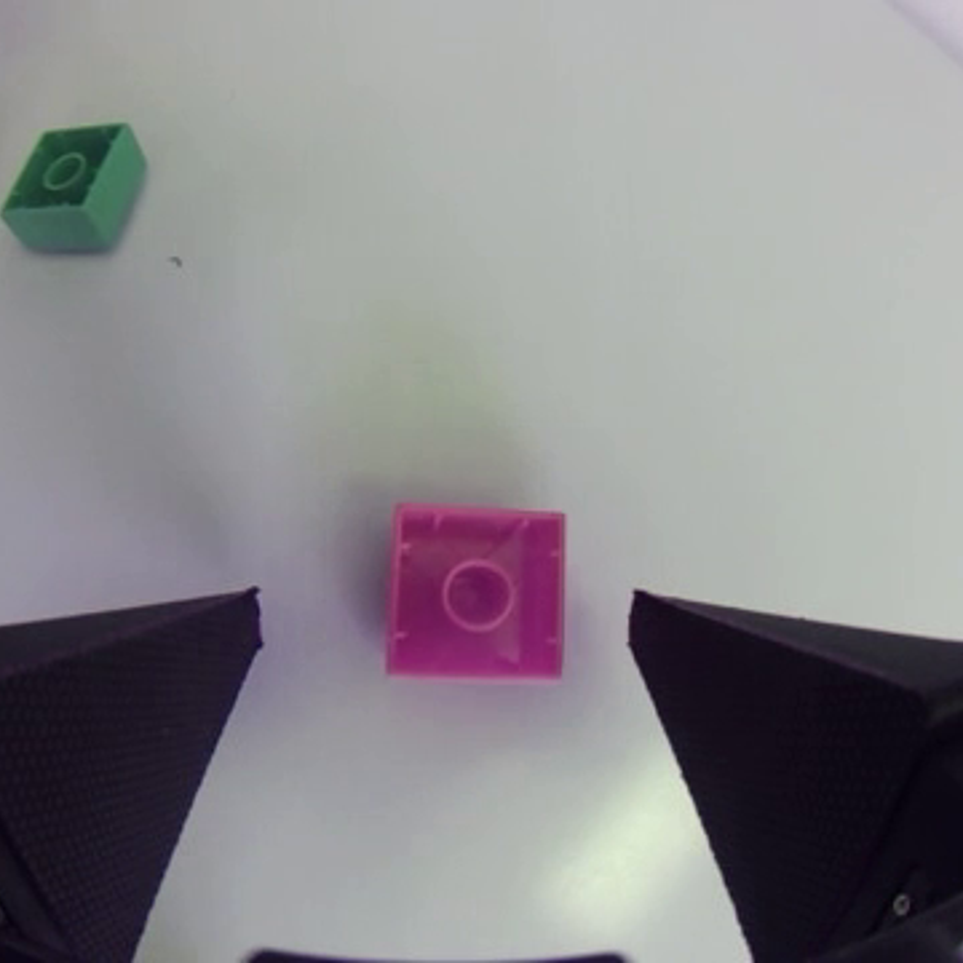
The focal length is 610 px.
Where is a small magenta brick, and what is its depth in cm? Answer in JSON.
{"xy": [480, 557], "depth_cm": 11.3}
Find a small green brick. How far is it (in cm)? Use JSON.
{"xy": [81, 177], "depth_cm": 12.8}
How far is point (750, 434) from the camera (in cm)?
14.4
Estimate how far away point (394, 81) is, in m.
0.168
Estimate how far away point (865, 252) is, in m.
0.169
